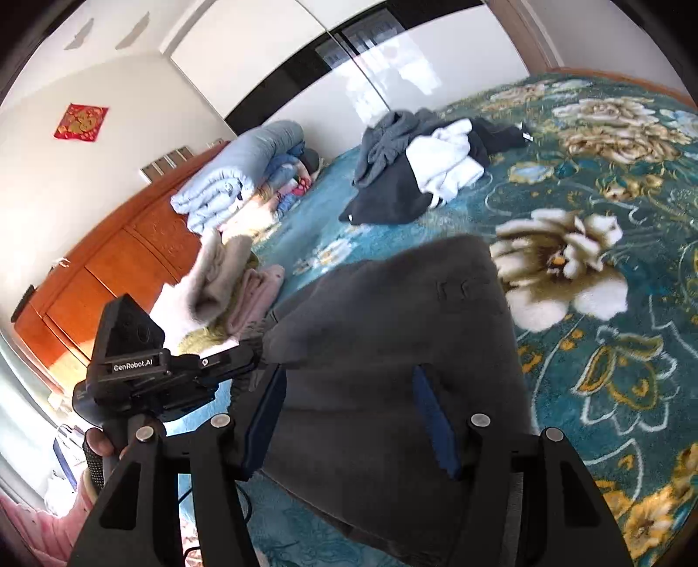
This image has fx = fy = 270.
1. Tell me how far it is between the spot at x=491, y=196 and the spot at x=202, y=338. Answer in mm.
approx 484 millimeters
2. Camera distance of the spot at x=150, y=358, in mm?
The depth is 150 millimeters.
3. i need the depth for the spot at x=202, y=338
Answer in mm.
About 384 millimeters from the camera.
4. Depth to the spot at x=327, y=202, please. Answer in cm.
Somewhere near 82.9 centimeters.
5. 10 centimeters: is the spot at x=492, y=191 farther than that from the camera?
Yep.
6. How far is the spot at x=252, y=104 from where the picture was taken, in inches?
Estimated at 59.7 inches.
